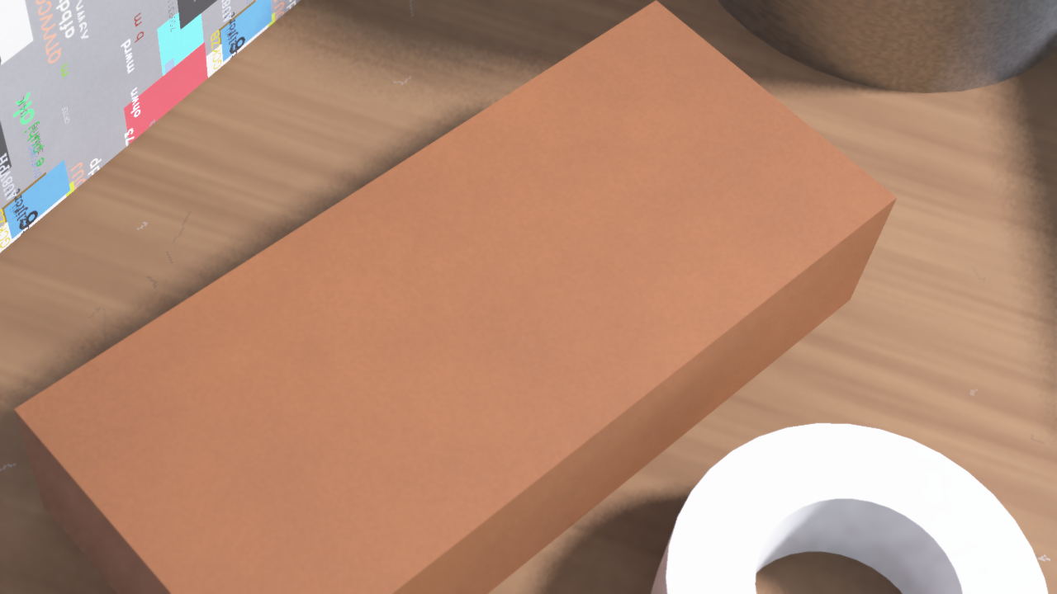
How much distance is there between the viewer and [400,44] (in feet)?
1.078

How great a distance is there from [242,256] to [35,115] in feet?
0.142

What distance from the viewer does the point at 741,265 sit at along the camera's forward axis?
0.879 feet

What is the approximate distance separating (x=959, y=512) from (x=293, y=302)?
0.355 feet

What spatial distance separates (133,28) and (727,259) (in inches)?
4.31

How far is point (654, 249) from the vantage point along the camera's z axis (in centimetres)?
26.8

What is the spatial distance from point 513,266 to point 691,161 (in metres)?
0.038

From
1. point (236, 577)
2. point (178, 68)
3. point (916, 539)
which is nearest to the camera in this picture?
point (236, 577)

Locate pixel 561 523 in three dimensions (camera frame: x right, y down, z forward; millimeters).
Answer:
(5, 36, 268)

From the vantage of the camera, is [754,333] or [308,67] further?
[308,67]

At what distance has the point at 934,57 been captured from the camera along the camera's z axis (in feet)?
1.071

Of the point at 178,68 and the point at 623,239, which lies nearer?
the point at 623,239

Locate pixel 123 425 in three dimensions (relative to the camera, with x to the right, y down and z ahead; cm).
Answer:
(-5.8, 1.9, 24.1)

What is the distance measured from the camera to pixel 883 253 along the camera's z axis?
31.1cm

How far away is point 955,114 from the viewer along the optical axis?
33.3 centimetres

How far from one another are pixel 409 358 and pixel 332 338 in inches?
0.47

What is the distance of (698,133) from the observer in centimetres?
28.3

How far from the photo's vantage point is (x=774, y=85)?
13.08 inches

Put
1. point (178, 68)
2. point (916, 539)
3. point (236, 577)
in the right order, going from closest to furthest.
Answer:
point (236, 577)
point (916, 539)
point (178, 68)

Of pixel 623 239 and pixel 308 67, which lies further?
pixel 308 67

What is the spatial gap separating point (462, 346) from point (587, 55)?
2.54 inches

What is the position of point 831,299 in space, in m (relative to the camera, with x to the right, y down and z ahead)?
(0.053, 0.000, 0.294)

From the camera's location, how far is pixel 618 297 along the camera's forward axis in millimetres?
262
